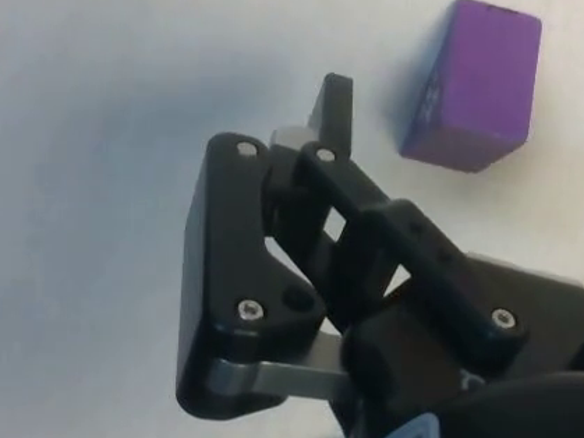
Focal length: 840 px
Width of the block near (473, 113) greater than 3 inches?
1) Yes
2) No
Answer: 2)
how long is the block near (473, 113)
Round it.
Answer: 2 inches.
